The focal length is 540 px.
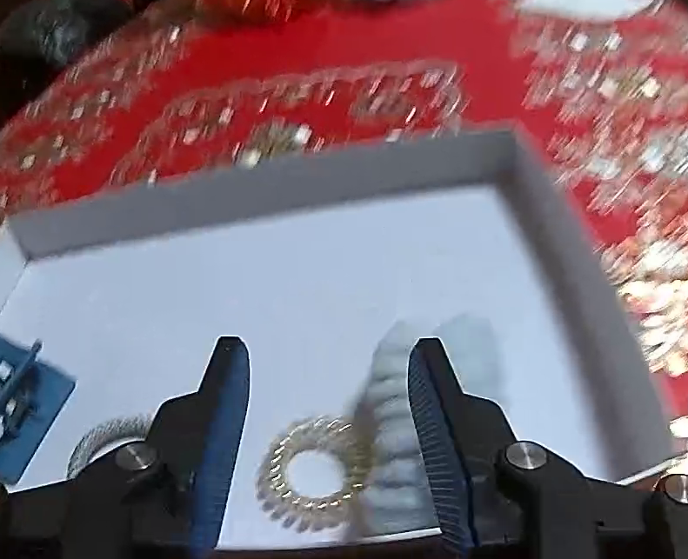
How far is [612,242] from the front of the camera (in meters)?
0.249

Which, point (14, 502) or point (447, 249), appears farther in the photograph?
point (447, 249)

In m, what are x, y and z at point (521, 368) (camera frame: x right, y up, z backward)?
(0.072, -0.037, -0.210)

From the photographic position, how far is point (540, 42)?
0.445 m

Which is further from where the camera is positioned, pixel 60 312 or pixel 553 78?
pixel 553 78

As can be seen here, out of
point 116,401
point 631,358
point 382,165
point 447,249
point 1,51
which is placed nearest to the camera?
point 631,358

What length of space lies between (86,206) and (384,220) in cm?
18.8

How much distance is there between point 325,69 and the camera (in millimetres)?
477

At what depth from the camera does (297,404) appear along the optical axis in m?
0.218

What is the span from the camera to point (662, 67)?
1.232ft

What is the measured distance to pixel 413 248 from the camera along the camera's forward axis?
0.273 meters

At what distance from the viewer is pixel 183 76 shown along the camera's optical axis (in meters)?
0.550

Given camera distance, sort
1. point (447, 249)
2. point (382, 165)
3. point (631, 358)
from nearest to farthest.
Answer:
point (631, 358) → point (447, 249) → point (382, 165)

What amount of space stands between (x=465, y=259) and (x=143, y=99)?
16.39 inches

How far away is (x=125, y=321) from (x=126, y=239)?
0.245ft

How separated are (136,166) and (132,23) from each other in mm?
533

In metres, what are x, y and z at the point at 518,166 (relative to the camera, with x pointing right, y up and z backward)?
(0.098, 0.061, -0.284)

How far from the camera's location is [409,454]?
15.7 centimetres

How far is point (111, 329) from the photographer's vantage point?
27.0 centimetres

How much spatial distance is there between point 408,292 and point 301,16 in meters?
0.516

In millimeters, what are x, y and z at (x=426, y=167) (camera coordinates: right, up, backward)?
(47, 63, -298)

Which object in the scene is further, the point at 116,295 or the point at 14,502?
the point at 116,295

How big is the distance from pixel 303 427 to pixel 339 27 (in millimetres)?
501
